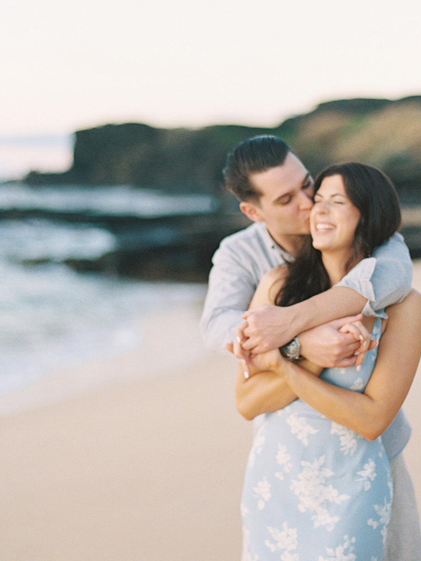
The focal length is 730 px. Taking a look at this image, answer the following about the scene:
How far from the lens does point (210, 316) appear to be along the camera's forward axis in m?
2.29

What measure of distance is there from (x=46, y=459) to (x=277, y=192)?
3264 millimetres

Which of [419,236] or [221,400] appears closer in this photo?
[221,400]

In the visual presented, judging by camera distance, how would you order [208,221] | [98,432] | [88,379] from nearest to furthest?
[98,432]
[88,379]
[208,221]

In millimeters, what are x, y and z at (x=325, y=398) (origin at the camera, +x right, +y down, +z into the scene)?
(287, 292, 1795)

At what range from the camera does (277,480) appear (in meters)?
1.87

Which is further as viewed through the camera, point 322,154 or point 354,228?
point 322,154

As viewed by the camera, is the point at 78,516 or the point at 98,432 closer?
the point at 78,516

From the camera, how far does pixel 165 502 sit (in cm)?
421

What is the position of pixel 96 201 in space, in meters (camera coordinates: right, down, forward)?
(-8.45, -5.85, 54.36)

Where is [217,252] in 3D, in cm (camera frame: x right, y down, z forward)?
(3, -10, 254)

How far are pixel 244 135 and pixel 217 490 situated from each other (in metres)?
63.6

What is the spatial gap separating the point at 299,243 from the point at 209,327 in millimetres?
464

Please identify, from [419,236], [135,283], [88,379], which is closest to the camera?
[88,379]

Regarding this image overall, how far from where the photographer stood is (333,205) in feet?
6.37

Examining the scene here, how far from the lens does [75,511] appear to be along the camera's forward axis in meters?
4.19

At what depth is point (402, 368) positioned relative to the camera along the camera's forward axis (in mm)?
1847

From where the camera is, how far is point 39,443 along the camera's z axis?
5.32 meters

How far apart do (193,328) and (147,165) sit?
5760 cm

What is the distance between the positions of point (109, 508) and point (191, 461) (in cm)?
73

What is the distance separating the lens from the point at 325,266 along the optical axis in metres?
2.05

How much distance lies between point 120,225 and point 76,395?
97.3ft

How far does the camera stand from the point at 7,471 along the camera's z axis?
191 inches
